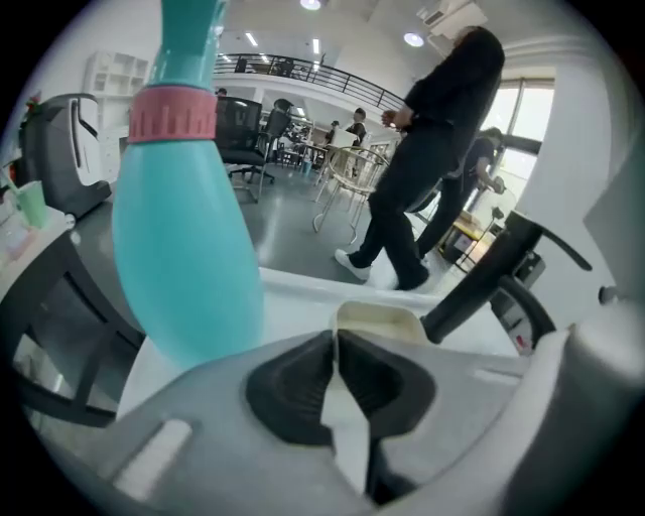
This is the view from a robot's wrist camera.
how far point column 292, row 268 from point column 301, row 263
(in meters)
approx. 0.077 metres

At what distance from the camera does point column 230, row 132 appear? (in meters)
approx. 1.010 metres

does point column 281, row 145 sit further than 2 metres away from the lens
True or false?
true

farther from camera: point column 308, row 137 than point column 391, row 276? True or false?
true

Point column 392, row 226 or point column 292, row 268: which one is farther away from the camera?
point column 292, row 268

What's the straight distance from point column 281, row 145 over to point column 391, row 276? (in meters)
approx. 3.674 metres

